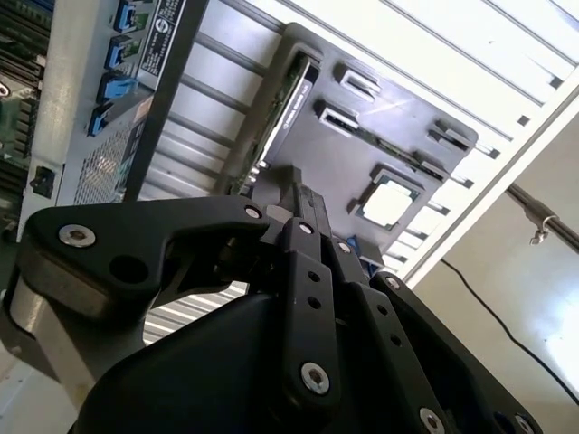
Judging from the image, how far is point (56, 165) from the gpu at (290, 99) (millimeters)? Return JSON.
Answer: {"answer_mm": 159}
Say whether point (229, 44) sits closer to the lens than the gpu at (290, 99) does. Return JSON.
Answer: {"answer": false}
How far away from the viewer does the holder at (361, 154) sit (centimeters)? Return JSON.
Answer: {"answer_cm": 36.4}
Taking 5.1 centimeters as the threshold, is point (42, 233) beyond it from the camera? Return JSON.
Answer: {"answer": true}
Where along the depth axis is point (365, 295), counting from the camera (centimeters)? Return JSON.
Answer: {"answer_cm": 9.5}
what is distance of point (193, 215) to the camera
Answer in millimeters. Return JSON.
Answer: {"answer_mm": 95}
